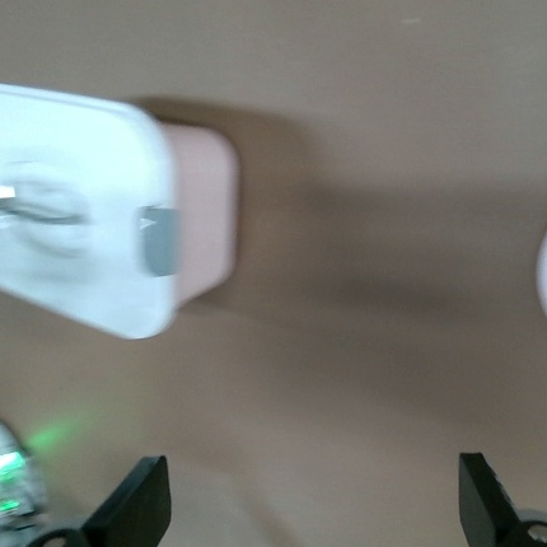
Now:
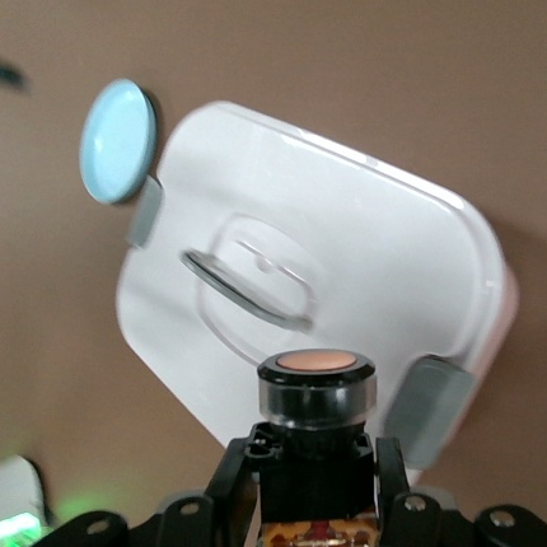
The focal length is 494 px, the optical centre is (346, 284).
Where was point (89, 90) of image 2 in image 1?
out of view
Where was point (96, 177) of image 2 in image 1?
out of view
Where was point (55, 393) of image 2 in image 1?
out of view
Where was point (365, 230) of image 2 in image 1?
[82, 144]
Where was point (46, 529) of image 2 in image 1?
[28, 458]
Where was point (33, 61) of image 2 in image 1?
out of view
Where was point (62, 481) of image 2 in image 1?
[21, 421]
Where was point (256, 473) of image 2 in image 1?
on the gripper
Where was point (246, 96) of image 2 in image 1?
[6, 60]
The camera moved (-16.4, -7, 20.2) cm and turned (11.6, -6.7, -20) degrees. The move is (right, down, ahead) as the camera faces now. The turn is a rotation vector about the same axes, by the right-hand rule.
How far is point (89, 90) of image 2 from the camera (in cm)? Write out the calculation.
Same point in image 1: out of view, so can't triangulate
Depth by eye ~ 84.7 cm
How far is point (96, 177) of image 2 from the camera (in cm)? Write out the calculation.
Same point in image 1: out of view, so can't triangulate
Depth by eye ~ 78.0 cm
